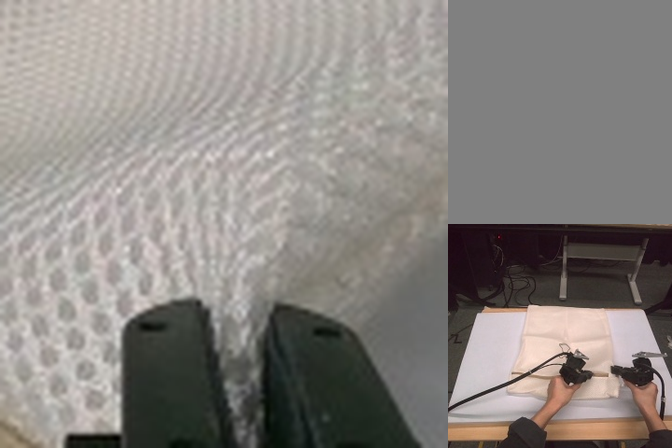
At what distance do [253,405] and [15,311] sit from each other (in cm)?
4.5

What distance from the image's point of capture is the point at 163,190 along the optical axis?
0.140m

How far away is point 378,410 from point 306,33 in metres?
0.155

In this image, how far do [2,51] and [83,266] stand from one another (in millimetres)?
139

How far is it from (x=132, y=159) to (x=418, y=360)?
0.064 meters

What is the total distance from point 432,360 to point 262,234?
64mm

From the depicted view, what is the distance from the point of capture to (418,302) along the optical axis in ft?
0.605

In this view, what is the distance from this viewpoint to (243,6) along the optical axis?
244 mm

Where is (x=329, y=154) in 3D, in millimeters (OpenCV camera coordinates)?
(14, -9, 135)

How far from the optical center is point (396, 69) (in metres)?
0.154

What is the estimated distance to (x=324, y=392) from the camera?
0.087 meters

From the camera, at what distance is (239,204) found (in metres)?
0.131

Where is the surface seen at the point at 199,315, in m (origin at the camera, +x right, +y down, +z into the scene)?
(-0.003, 0.011, 0.110)

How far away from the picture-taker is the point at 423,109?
14.5cm

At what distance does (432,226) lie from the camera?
150mm

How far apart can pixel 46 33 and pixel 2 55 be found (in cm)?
1.3

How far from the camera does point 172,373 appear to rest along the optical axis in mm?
92

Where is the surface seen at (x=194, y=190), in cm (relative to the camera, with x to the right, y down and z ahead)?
(-0.4, -0.4, 13.7)
